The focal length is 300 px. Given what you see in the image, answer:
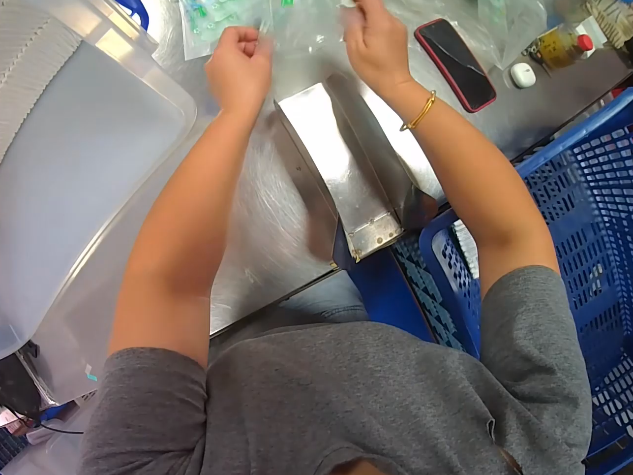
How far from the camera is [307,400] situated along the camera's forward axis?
211mm

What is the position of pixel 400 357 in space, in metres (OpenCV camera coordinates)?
(0.075, 0.102, 0.239)

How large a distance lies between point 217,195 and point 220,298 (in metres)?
0.203

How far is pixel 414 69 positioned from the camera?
397 millimetres

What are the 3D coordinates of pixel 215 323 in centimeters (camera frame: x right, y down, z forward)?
(-14.9, 12.9, 42.1)

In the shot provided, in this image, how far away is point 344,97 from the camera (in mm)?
371

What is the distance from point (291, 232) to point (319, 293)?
0.123m

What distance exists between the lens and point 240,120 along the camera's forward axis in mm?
281

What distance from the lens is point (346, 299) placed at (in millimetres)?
496

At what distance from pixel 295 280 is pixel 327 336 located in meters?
0.155

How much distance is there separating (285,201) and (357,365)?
240 millimetres

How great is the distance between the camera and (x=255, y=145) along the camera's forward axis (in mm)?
395

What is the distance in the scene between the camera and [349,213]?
1.343ft

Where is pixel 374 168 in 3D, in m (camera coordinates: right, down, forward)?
(0.080, -0.094, 0.399)

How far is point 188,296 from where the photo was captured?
24.0 centimetres

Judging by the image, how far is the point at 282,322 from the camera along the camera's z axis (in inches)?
17.28
